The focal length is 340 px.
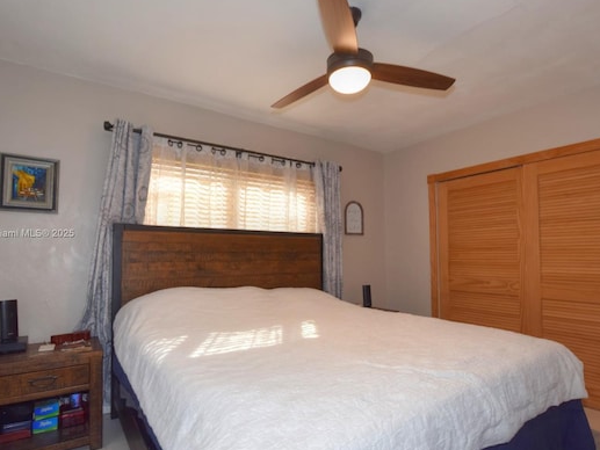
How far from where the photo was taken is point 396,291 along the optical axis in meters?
4.16

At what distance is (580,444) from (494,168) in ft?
7.69

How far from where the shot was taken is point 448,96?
2934 millimetres

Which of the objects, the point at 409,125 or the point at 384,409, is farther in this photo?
the point at 409,125

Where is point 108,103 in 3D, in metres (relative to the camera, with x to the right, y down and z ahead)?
(-1.48, -0.93, 2.64)

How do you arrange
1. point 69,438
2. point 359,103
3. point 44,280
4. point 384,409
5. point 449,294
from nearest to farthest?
point 384,409 → point 69,438 → point 44,280 → point 359,103 → point 449,294

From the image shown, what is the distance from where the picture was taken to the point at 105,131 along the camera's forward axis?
8.58 ft

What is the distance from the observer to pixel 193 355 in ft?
4.91

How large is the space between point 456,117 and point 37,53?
3.43 meters

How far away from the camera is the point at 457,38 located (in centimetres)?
214

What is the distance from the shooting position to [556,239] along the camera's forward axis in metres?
2.89

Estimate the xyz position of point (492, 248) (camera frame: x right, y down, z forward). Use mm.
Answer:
(1881, 237, 3329)

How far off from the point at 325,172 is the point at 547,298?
233 cm

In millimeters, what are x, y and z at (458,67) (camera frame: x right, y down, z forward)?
(1136, -1120, 2471)

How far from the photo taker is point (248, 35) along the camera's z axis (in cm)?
208

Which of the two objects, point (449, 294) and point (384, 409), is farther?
point (449, 294)

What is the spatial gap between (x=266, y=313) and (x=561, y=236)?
2.53m

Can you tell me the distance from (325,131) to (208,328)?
8.18 feet

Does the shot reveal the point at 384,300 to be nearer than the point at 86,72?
No

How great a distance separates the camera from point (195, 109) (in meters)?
3.03

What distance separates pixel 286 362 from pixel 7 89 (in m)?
2.57

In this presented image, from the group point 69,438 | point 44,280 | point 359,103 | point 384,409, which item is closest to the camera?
point 384,409

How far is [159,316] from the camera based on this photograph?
210cm
